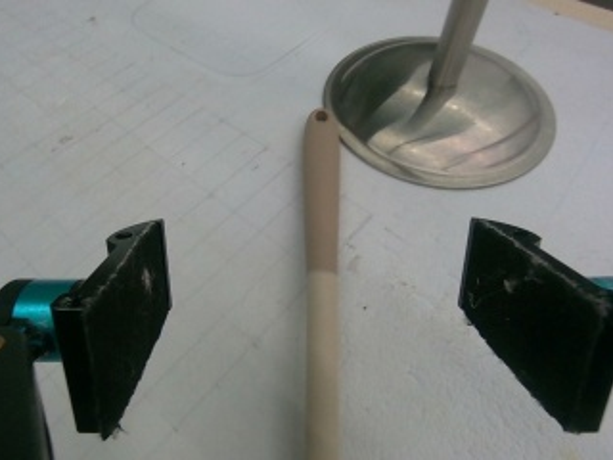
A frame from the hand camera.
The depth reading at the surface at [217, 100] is 281 mm.
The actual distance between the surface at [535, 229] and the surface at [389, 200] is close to 77 mm.
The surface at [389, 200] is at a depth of 238 mm.
